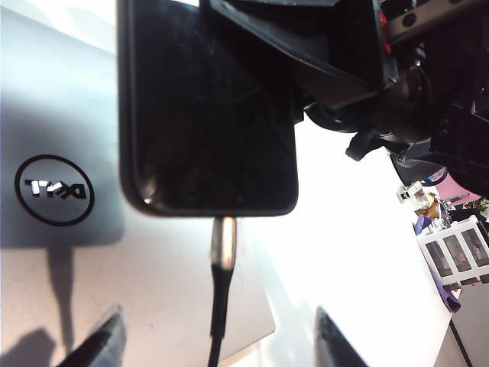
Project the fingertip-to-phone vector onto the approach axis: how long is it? Around 2.4 in.
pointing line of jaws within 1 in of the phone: No.
